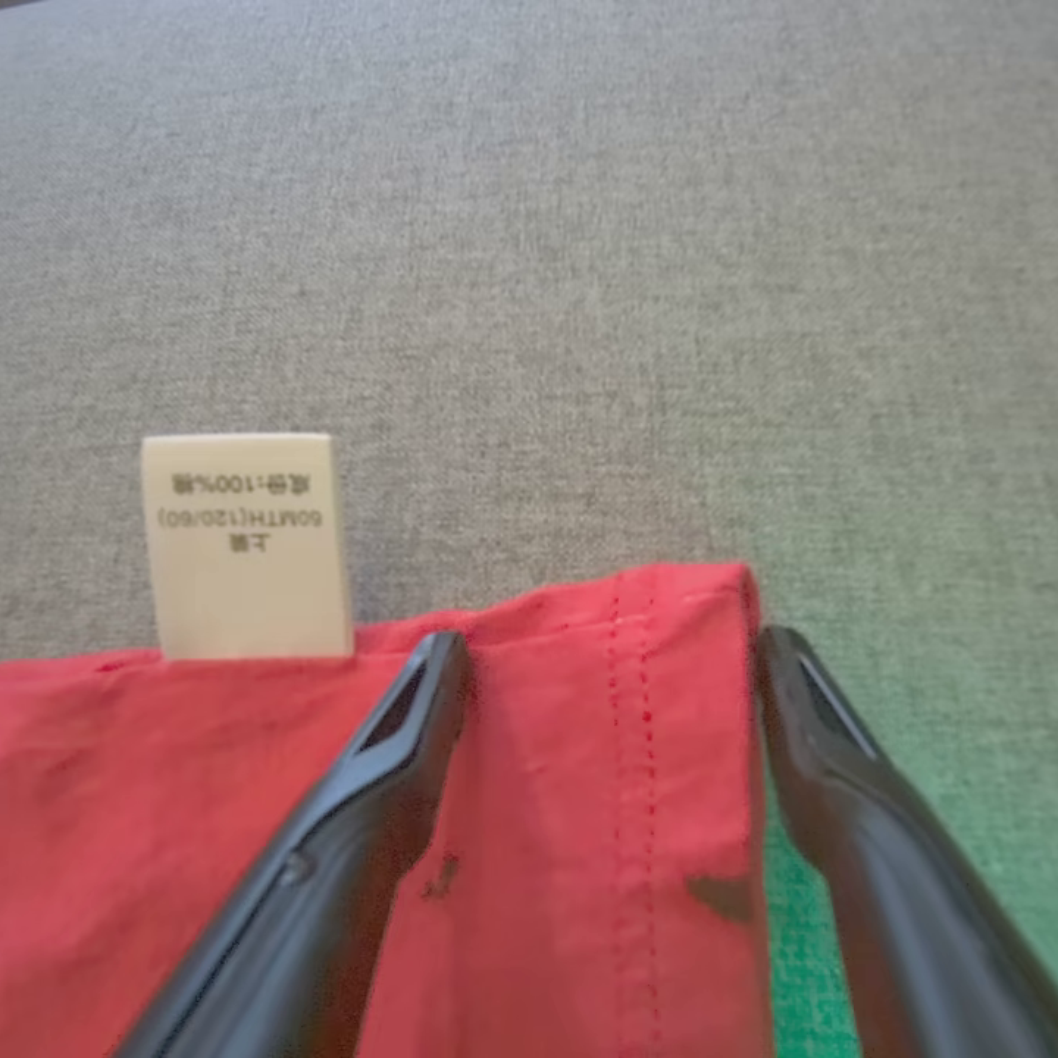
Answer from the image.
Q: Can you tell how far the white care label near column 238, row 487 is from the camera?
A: Approximately 10.2 centimetres.
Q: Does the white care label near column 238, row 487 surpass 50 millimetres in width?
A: No.
